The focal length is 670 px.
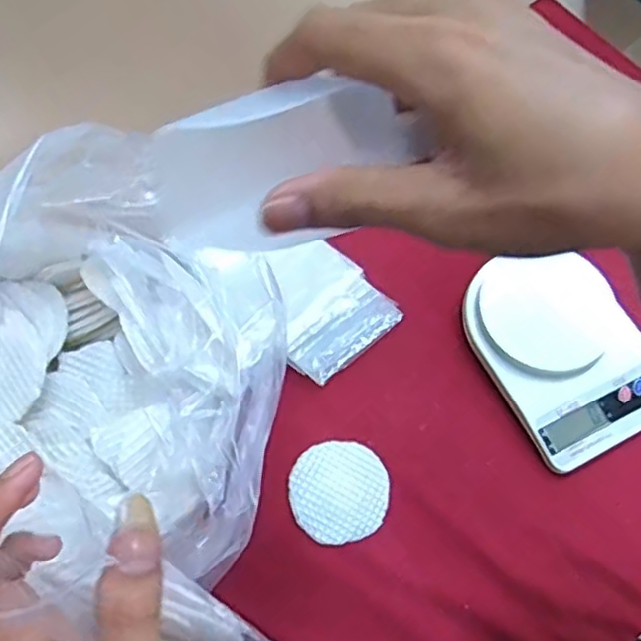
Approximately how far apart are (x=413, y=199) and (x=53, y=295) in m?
0.329

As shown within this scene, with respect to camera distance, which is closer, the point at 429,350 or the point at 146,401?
the point at 146,401

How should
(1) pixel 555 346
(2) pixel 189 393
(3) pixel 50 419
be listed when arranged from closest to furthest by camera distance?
1. (2) pixel 189 393
2. (3) pixel 50 419
3. (1) pixel 555 346

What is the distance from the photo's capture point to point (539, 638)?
0.479 meters

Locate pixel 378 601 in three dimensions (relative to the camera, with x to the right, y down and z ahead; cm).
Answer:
(4.3, 21.1, 48.7)

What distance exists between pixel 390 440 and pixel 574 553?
0.549 ft

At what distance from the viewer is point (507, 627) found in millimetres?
481

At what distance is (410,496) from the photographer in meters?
0.522

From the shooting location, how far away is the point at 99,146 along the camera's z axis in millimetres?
394

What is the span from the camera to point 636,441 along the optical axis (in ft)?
1.728

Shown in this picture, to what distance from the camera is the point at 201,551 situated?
0.350m

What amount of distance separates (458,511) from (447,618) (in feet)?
0.266

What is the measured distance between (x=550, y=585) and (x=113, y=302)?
38.1 cm

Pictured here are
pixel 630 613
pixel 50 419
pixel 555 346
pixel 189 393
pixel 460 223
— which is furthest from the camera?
pixel 555 346

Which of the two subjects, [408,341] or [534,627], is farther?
[408,341]

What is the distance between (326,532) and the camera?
508 mm

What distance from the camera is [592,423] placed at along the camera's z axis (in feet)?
1.763

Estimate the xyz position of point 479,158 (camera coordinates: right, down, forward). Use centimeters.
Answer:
(4.7, -4.7, 20.0)

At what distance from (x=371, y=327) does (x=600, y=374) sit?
0.189m

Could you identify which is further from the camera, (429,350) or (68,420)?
(429,350)

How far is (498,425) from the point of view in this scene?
55.3cm

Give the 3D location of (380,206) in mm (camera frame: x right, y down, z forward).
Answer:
(19, -36, 215)

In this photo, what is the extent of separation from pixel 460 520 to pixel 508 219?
36.9 centimetres
